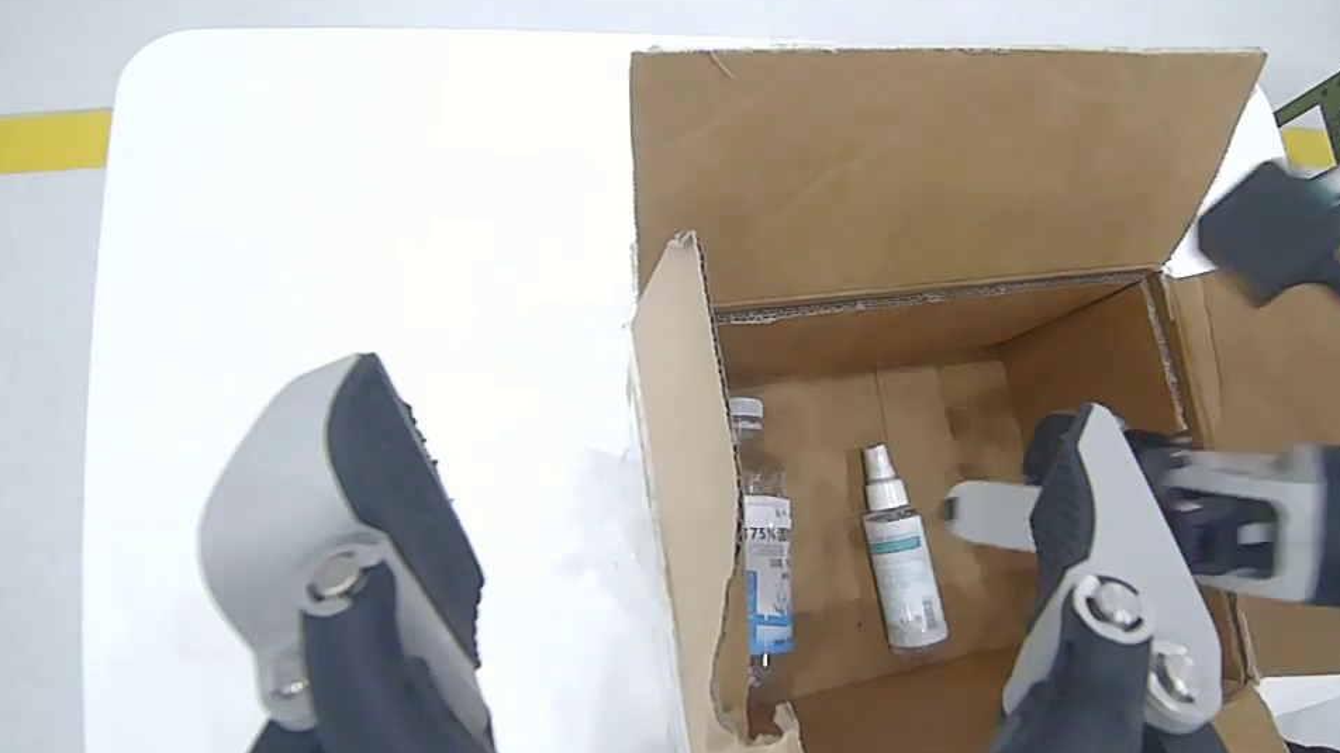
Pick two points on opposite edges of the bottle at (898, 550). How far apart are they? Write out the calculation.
Physical size ≈ 13.8 cm
Edges: (876, 445), (920, 649)
Size in pixels = sqrt((920 - 876)^2 + (649 - 445)^2) = 209 px
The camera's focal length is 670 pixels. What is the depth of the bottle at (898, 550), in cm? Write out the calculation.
Depth = focal length * physical size / size in pixels = 670 * 13.8 / 209 = 44.2 cm
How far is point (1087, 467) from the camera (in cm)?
10.3
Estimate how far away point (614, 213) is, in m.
0.493
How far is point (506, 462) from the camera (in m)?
0.446
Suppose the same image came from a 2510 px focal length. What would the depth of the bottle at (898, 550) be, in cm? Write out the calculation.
Depth = focal length * physical size / size in pixels = 2510 * 13.8 / 209 = 165.7 cm
